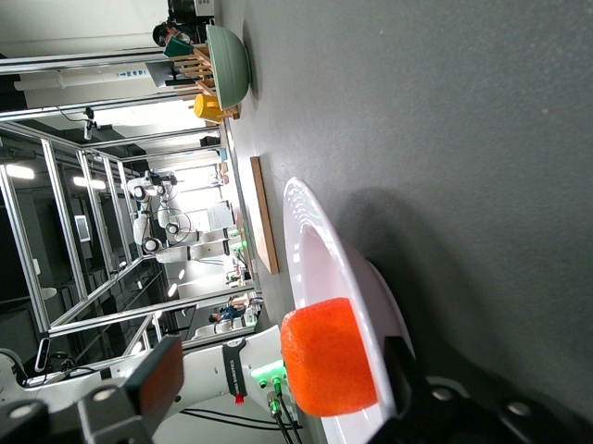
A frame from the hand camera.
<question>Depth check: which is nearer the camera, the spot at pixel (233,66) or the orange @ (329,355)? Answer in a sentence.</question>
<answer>Between the spot at pixel (233,66) and the orange @ (329,355), the one that comes first in depth is the orange @ (329,355).</answer>
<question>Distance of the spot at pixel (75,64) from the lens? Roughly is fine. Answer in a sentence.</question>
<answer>The camera is separated from the spot at pixel (75,64) by 131 cm.</answer>
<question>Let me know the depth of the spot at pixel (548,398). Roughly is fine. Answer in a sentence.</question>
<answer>The camera sees the spot at pixel (548,398) at a depth of 10 cm.</answer>
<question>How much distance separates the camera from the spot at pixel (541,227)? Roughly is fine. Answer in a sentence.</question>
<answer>Looking through the camera, the spot at pixel (541,227) is about 9 cm away.</answer>
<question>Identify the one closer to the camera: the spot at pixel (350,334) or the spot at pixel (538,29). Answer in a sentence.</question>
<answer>Between the spot at pixel (350,334) and the spot at pixel (538,29), the one closer to the camera is the spot at pixel (538,29).</answer>
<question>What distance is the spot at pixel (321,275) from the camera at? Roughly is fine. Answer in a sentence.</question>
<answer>As far as I can tell, the spot at pixel (321,275) is 27 cm from the camera.</answer>
